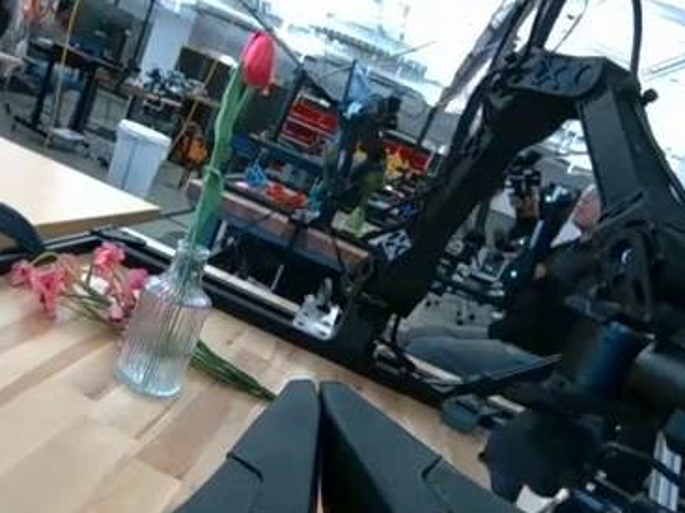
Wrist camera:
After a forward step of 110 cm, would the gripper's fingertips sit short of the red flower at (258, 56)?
nope

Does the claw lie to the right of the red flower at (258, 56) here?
yep

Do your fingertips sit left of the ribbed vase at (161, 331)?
nope

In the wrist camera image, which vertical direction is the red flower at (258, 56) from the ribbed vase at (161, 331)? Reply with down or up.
up

